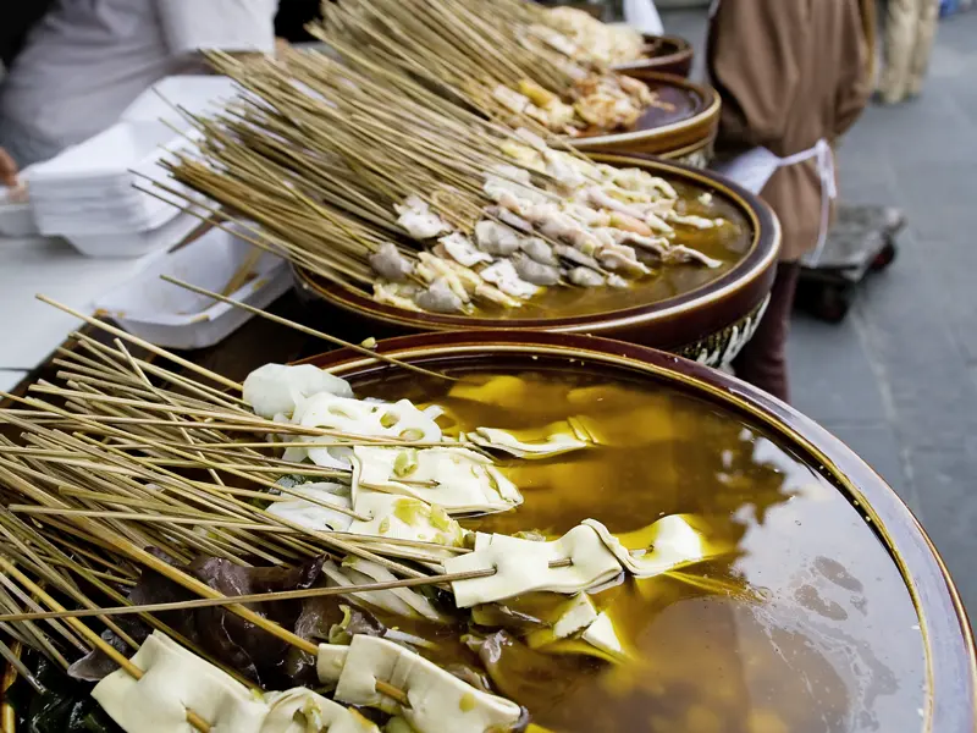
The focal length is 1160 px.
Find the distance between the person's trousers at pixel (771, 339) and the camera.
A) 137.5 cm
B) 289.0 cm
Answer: A
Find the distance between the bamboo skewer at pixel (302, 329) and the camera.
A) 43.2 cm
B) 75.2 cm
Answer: B
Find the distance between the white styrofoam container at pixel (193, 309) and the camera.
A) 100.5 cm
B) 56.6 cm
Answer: A
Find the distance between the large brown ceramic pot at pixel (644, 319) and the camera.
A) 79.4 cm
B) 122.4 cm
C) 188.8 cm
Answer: A
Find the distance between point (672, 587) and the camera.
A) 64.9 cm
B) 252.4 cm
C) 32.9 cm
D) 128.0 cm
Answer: A
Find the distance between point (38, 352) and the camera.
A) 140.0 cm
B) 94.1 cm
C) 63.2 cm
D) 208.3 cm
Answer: B
